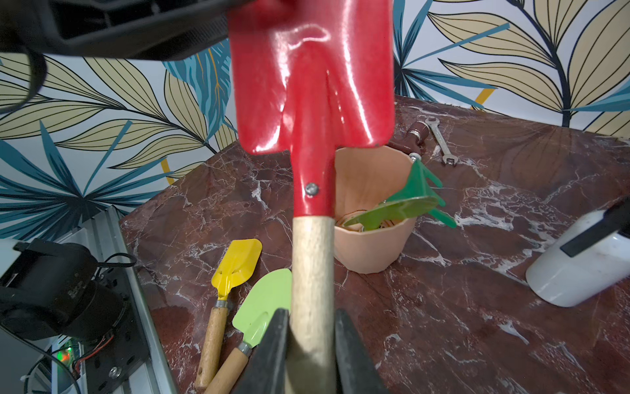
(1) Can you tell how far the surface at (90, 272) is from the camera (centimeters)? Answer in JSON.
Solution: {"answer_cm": 29}
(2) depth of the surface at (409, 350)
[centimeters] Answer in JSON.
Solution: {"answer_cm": 25}
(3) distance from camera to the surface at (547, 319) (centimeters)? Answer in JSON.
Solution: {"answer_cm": 24}
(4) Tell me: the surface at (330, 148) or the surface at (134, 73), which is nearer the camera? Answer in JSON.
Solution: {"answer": "surface at (330, 148)"}
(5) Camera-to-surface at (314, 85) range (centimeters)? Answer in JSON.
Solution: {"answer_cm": 9}
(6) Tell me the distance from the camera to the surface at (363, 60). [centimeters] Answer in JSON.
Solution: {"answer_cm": 9}
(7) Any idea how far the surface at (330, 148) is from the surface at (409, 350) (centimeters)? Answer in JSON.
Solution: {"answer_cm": 27}
